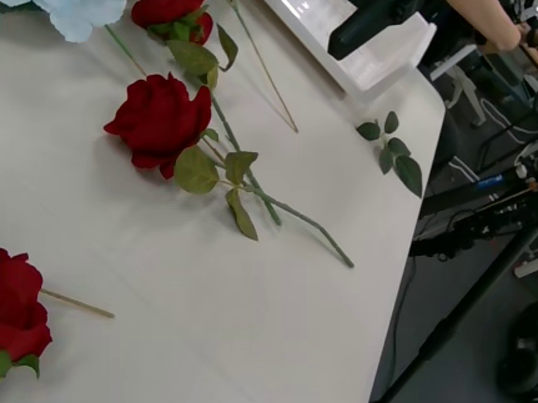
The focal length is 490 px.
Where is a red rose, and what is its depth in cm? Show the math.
Position in the image: (155, 121)
Opposite edges: (133, 165), (181, 82)
Size in pixels = √((181 - 133)² + (165 - 82)²) = 96 px
Real size ≈ 8.4 cm
Distance = focal length × real size / size in pixels = 490 × 8.4 / 96 = 42.9 cm
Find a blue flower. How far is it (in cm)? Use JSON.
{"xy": [69, 4], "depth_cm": 39.8}
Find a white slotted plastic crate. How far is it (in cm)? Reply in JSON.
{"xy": [311, 10], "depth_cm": 85.6}
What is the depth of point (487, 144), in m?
3.613
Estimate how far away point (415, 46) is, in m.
0.819
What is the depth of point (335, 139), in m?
0.702
